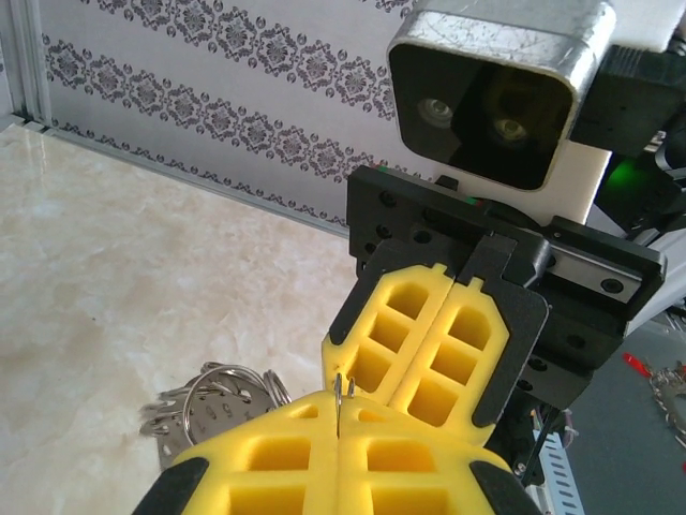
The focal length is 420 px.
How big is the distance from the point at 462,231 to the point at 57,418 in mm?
390

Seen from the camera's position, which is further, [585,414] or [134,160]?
[134,160]

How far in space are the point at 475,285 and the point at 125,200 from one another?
0.57 meters

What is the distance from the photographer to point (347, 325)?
0.12m

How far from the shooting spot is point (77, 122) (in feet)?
2.29

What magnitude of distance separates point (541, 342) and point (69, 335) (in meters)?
0.43

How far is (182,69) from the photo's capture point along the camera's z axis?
62.5 centimetres

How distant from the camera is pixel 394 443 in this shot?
0.07 m

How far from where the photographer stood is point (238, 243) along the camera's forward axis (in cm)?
59.2

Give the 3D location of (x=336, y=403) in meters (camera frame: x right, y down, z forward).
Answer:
(0.000, 0.028, 0.084)

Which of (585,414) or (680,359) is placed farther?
(680,359)

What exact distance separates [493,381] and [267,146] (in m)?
0.64

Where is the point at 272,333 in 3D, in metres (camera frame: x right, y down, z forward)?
(-0.075, 0.086, 0.503)

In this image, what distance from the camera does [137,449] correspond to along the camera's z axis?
366 mm

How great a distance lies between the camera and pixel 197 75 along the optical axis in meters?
0.63

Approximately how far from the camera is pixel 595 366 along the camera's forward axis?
0.14m

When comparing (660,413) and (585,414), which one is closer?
(585,414)

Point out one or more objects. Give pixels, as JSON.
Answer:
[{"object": "keyring", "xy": [214, 395]}]
